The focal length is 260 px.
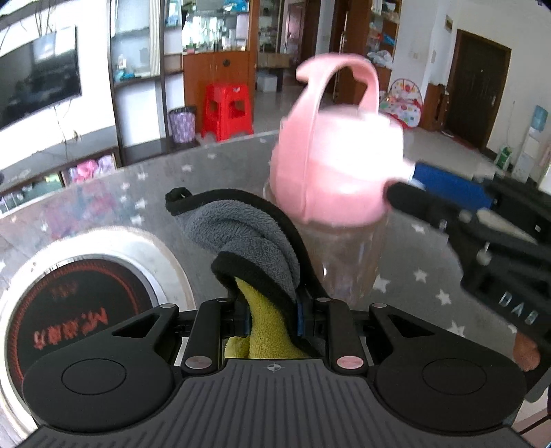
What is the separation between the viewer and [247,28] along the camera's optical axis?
1984 mm

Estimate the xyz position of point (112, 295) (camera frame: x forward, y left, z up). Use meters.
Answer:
(0.253, 0.193, -0.082)

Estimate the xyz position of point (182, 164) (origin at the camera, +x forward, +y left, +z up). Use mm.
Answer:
(489, 186, 126)

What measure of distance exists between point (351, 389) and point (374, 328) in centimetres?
3.5

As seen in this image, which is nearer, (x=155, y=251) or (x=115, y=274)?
(x=115, y=274)

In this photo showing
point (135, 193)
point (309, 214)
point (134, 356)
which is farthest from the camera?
point (135, 193)

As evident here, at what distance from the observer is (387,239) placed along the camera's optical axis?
1.189 feet

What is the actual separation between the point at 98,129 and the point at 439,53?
4.69 metres

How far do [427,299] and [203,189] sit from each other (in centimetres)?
38.3

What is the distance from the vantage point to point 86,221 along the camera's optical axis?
340mm

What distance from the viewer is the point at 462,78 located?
2.97 metres

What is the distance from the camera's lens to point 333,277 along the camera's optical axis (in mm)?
161

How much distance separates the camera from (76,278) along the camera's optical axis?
0.857 feet

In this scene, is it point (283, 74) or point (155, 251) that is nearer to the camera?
point (155, 251)

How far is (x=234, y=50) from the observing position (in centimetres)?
204.8

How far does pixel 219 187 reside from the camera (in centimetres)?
43.2

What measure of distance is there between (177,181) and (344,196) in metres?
0.37

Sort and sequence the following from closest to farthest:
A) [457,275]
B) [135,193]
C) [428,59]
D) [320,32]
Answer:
[457,275]
[135,193]
[428,59]
[320,32]

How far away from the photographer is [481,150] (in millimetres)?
3246

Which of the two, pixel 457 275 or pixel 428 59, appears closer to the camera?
pixel 457 275

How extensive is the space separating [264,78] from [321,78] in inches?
178.23

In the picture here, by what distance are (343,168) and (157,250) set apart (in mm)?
268

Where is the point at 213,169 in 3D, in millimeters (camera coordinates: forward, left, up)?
(480, 118, 110)
